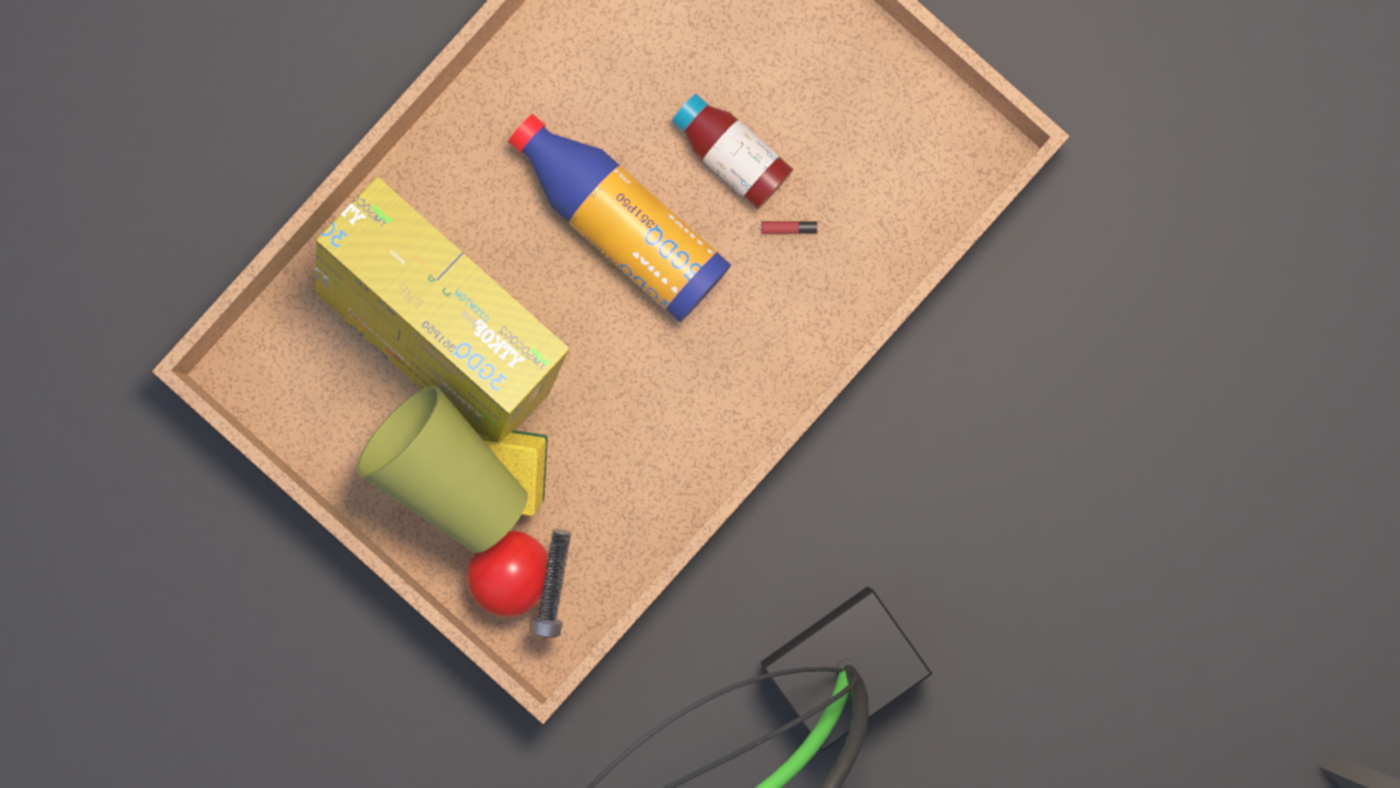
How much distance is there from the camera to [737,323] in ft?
7.539

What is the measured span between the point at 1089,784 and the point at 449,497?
1.817ft

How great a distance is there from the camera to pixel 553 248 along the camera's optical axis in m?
2.300

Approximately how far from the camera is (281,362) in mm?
2297

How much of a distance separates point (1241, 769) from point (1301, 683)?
8.2cm

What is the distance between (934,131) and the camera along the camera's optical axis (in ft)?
7.557

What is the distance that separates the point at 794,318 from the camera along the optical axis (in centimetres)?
229.8

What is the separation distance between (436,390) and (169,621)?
305 mm

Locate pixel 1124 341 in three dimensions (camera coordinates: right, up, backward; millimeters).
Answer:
(334, 41, -2300)

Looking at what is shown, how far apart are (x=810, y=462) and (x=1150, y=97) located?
0.394 meters

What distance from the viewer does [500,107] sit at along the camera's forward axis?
2305 millimetres

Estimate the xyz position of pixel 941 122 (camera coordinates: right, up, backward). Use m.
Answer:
(0.190, 0.214, -2.303)

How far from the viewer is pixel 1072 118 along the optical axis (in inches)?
90.80

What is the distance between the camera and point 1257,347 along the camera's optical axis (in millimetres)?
2299
